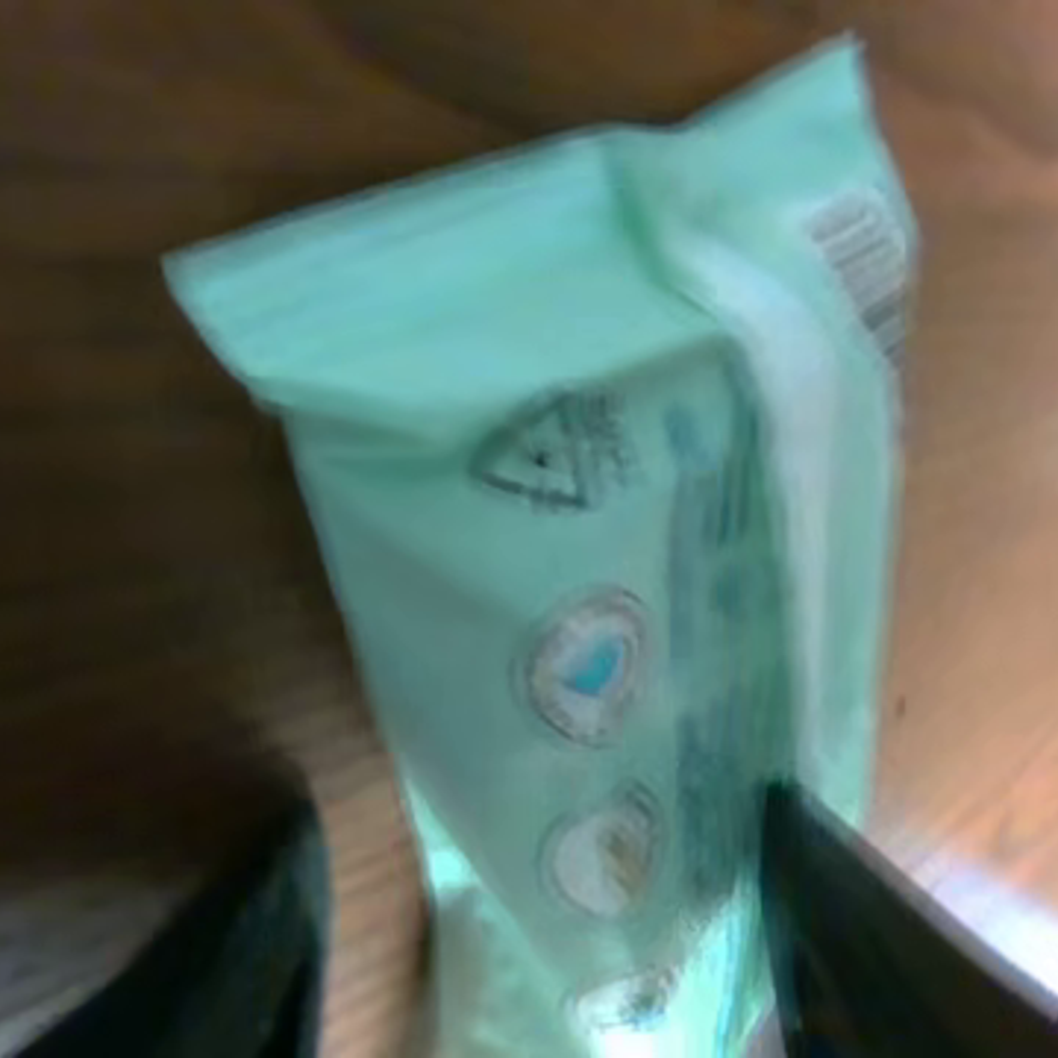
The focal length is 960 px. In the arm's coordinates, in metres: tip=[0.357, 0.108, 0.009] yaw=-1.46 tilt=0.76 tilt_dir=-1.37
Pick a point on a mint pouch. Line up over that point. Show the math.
Mint pouch: at (565, 339)
Spot straight below the gripper: (454, 826)
Gap right in the image ≈ 0.013 m
Gap up in the image ≈ 0.050 m
Image right, in the arm's axes = (cos(yaw), sin(yaw)) = (cos(-1.46), sin(-1.46)) = (0.111, -0.994)
Image up, in the arm's axes = (-sin(yaw), cos(yaw)) = (0.994, 0.111)
Move = gap right × image right + gap up × image up = 0.013 × (0.111, -0.994) + 0.050 × (0.994, 0.111) = (0.051, -0.007) m
Target = tip + move = (0.357, 0.108) + (0.051, -0.007) = (0.408, 0.101) m
Distance to move = √(0.051² + (-0.007)²) = 0.051 m
Lined up to begin with (within 0.02 m)? 0.051 ≥ 0.02, so no
